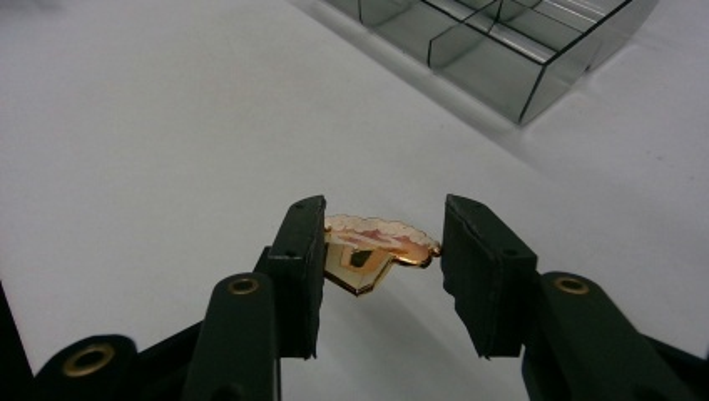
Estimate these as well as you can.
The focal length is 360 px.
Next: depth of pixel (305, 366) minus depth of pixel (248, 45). About -10.7 centimeters
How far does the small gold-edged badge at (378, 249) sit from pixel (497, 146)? About 12.2 centimeters
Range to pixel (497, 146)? About 18.7 centimeters
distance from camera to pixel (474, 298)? About 8.0 centimeters
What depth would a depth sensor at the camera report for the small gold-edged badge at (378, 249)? About 9.4 centimeters
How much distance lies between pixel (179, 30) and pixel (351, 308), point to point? About 23.6 centimeters
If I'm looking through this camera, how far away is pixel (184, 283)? About 15.8 centimeters
